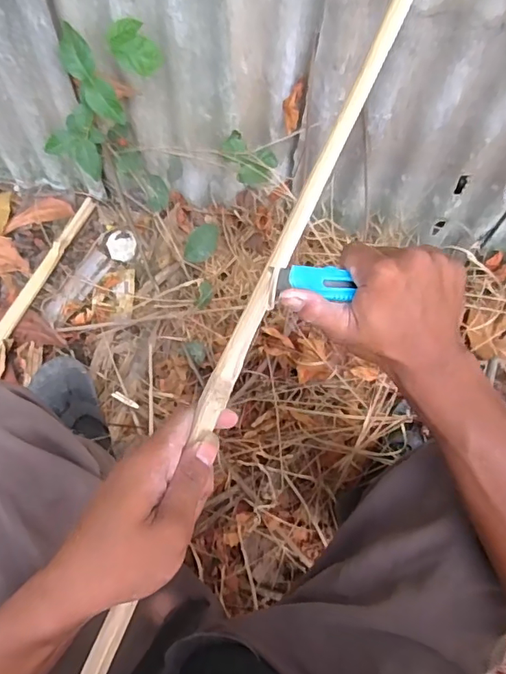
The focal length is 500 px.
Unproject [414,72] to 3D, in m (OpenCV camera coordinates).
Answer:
(0.202, -0.332, 0.671)

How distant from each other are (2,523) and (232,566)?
45.9cm

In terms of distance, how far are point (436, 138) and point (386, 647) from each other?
667 mm

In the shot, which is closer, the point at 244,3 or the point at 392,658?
the point at 392,658

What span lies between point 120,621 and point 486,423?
0.263 metres

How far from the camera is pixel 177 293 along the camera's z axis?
925mm

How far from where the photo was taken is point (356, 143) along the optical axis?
2.554ft

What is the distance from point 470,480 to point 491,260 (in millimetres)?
679

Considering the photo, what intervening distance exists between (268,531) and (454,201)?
0.610 metres

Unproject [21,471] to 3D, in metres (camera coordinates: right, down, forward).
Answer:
(-0.182, 0.107, 0.375)

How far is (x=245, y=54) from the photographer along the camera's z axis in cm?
72.9

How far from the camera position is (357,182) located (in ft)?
2.707

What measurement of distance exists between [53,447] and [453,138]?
2.252 feet

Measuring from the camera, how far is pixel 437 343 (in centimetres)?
35.0

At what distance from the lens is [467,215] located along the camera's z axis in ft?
2.871

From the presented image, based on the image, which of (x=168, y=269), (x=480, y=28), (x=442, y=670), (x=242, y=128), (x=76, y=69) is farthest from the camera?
(x=168, y=269)

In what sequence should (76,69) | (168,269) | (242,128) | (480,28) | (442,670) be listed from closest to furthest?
(442,670)
(480,28)
(76,69)
(242,128)
(168,269)

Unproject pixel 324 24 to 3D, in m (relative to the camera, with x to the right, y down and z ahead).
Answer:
(0.087, -0.385, 0.659)

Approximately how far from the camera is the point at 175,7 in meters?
0.673

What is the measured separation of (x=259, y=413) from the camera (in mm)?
818

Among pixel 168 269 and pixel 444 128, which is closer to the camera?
pixel 444 128

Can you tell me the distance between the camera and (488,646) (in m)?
0.369

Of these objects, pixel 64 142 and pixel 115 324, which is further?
pixel 115 324
